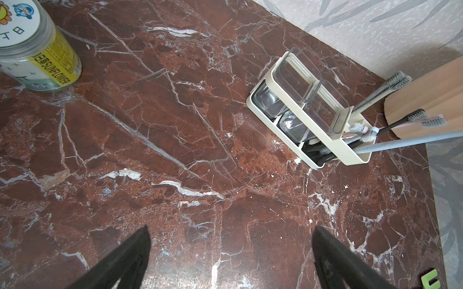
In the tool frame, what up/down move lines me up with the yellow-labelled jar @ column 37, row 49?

9.4 cm up

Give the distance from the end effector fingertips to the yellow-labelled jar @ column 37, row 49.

approximately 28.4 cm

